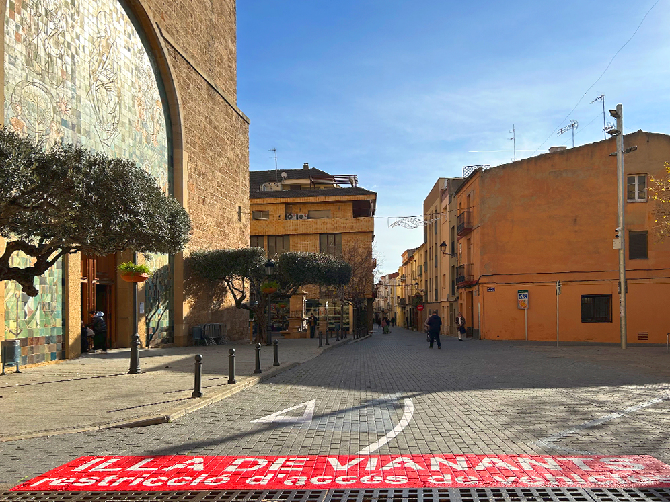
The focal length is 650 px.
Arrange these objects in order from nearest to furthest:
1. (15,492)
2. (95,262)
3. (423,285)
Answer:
(15,492) < (95,262) < (423,285)

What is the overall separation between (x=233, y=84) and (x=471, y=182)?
14.9m

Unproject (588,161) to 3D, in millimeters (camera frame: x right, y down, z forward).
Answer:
(13070, -4617, 33333)

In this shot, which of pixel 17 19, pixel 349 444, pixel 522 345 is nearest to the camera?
pixel 349 444

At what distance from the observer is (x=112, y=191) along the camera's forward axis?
11942 millimetres

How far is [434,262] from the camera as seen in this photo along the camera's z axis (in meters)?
58.5

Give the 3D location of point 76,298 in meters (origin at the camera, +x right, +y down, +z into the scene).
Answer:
(-7.59, 1.40, 18.96)

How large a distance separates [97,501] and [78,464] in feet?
4.50

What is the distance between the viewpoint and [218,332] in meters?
29.6

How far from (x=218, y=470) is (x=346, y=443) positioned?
166 cm

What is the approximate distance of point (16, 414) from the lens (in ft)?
30.0

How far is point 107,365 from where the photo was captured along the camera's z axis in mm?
17208

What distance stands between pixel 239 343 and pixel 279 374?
17215 mm

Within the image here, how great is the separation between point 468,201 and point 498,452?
112 feet

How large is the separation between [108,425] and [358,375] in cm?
794

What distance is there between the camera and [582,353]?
22427mm

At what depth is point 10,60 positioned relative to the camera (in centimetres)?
1592

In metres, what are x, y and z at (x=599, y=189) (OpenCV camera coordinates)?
(13.58, -3.14, 33.14)

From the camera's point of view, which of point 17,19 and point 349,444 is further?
point 17,19

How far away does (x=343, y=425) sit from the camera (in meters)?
8.33

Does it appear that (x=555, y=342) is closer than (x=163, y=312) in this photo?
No

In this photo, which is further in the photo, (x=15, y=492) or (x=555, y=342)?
(x=555, y=342)

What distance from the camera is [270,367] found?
16.5 m
